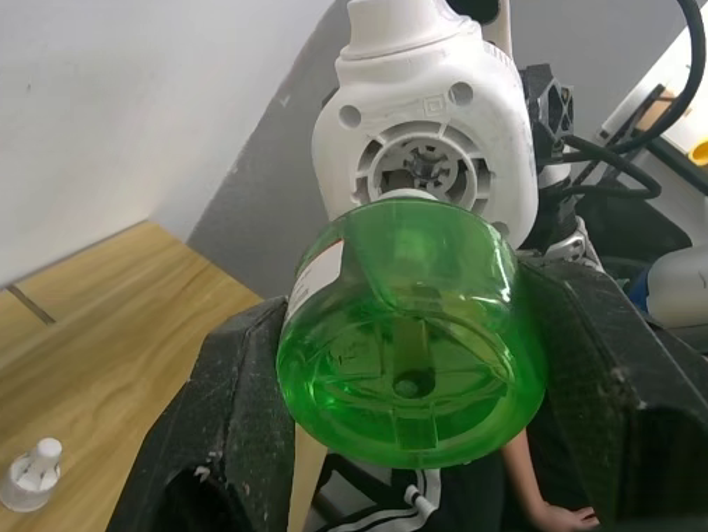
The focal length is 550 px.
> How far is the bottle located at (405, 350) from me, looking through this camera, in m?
about 0.086 m
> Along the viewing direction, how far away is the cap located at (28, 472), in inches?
about 11.1 in
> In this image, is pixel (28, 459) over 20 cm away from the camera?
yes
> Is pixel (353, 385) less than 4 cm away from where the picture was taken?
no
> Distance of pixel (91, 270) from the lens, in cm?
about 45.8 cm
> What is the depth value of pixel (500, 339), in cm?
about 8.1 cm
